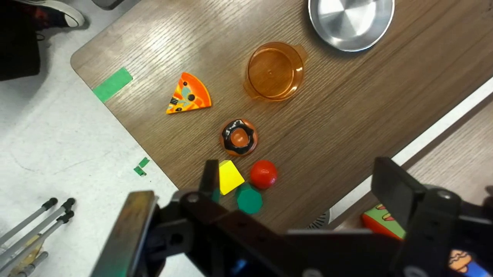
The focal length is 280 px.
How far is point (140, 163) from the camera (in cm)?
113.0
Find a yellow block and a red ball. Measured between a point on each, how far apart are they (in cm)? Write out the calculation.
Yellow block: pixel (232, 179), depth ≈ 43.3 cm
Red ball: pixel (262, 172), depth ≈ 43.0 cm
Difference in the image plane ≈ 4.8 cm
Depth difference = 43.3 - 43.0 = 0.3 cm
Distance = √(difference in the image plane² + depth difference²) = √(4.8² + 0.3²) = 4.8 cm
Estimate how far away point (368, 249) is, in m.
0.088
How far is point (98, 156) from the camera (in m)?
1.109
